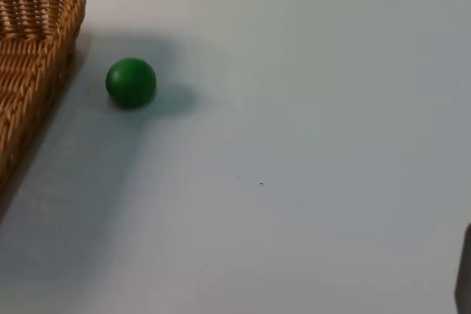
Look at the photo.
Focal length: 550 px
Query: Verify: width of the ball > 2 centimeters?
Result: yes
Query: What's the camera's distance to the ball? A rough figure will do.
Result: 48 centimeters
